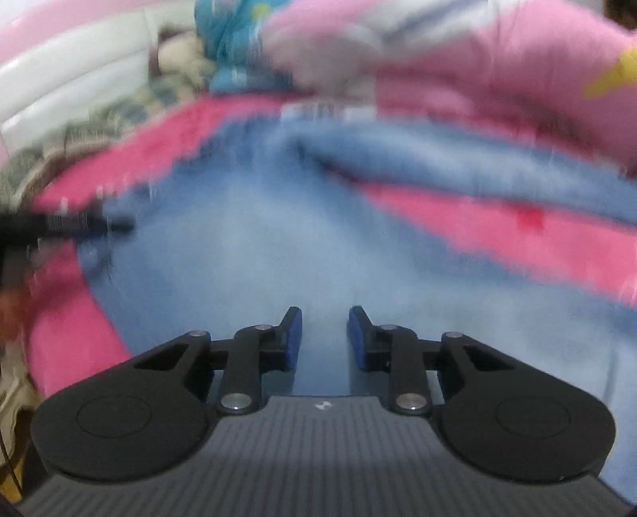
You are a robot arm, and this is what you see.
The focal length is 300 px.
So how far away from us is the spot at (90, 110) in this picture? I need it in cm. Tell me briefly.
The depth is 65.5 cm.
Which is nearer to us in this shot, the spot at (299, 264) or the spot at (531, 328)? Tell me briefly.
The spot at (531, 328) is closest.
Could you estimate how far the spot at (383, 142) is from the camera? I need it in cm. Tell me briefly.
Around 28.8 cm.
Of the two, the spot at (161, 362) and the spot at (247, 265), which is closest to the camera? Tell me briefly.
The nearer one is the spot at (161, 362).
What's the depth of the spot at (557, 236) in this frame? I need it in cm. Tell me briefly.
The depth is 19.7 cm.
